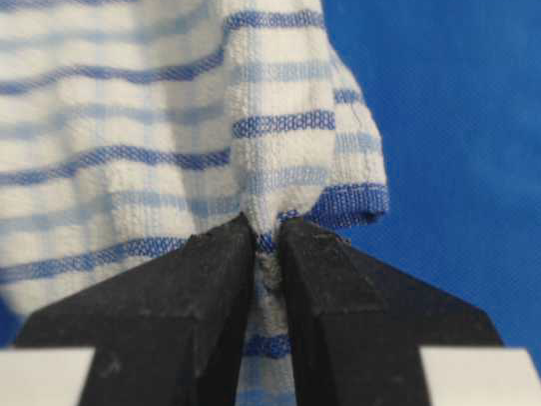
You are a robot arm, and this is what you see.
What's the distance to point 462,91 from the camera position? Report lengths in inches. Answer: 8.1 inches.
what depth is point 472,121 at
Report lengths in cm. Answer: 20.6 centimeters.
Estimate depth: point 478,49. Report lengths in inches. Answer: 8.2 inches.
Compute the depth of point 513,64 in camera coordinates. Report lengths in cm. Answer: 20.7 centimeters.
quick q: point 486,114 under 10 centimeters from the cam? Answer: No.
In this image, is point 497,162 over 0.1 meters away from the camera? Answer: Yes.
